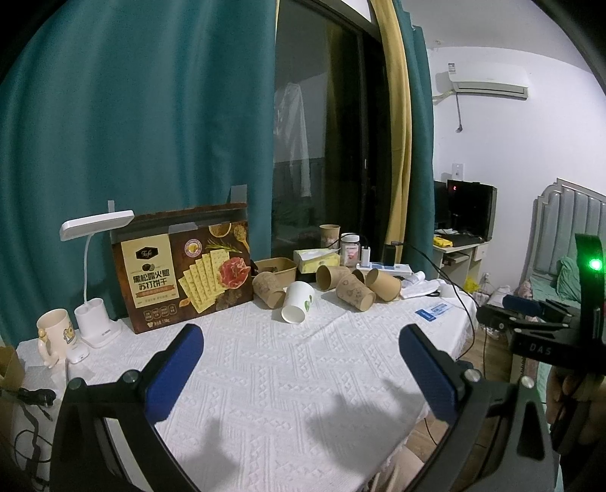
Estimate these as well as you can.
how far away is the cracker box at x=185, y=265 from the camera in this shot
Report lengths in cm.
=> The cracker box at x=185, y=265 sits about 47.0 cm away.
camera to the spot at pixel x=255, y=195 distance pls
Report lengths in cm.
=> Roughly 62.9 cm.
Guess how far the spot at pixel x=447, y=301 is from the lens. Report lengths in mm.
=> Somewhere near 550 mm.
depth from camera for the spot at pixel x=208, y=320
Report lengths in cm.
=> I'd say 50.6 cm.
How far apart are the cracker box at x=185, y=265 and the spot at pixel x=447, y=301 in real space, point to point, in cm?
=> They're about 67.9 cm apart.
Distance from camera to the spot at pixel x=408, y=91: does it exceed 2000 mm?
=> No
